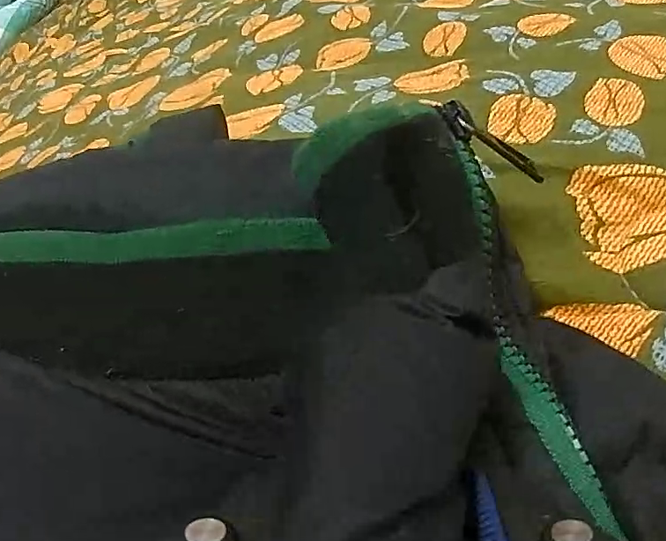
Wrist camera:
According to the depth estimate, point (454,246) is 11.9 cm from the camera.
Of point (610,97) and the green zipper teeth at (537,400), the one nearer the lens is the green zipper teeth at (537,400).
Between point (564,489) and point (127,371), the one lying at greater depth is point (127,371).
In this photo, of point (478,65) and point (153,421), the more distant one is point (478,65).
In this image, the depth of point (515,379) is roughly 10.5 cm.
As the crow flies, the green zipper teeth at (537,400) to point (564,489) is 2.0 cm.
